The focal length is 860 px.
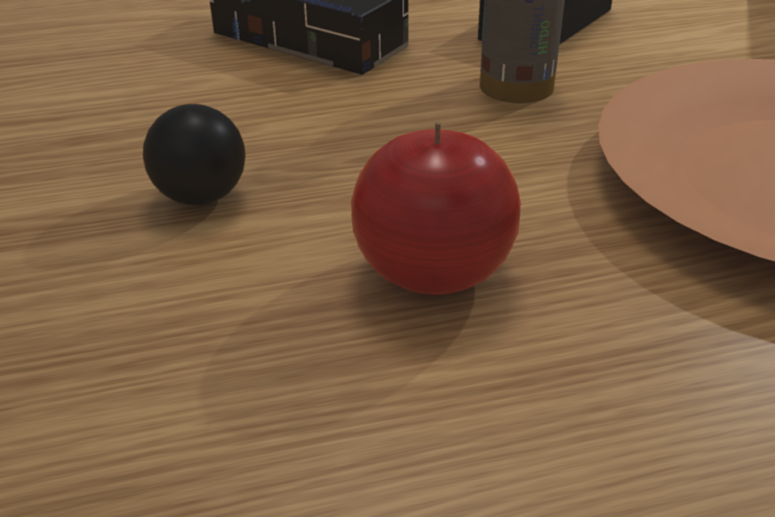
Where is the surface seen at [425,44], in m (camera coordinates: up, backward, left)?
(0.168, -0.679, -0.030)

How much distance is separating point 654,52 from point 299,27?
272 millimetres

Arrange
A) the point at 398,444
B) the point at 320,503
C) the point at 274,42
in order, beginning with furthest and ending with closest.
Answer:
the point at 274,42 > the point at 398,444 > the point at 320,503

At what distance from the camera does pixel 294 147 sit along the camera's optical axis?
0.551 meters

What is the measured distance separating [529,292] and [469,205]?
72 mm

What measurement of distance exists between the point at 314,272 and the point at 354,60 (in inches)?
9.48

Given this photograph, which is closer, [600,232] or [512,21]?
[600,232]

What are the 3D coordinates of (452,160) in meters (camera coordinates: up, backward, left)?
(0.044, -0.390, -0.029)

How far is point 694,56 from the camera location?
2.154 feet

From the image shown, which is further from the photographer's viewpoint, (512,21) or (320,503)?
(512,21)

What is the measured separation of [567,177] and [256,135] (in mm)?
202

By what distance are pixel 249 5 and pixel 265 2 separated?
0.017 meters

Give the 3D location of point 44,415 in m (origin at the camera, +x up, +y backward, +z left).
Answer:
(-0.067, -0.368, 0.146)

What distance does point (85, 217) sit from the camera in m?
0.488

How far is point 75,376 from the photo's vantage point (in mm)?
387

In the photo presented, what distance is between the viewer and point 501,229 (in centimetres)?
39.4

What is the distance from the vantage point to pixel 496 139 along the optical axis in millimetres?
557

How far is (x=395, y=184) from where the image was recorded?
388 millimetres

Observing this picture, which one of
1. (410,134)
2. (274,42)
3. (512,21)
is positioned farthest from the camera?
(274,42)

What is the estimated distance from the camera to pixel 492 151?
0.407m

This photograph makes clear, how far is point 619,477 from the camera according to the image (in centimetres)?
33.9

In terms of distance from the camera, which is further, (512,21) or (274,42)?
(274,42)

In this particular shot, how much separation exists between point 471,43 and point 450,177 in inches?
12.90
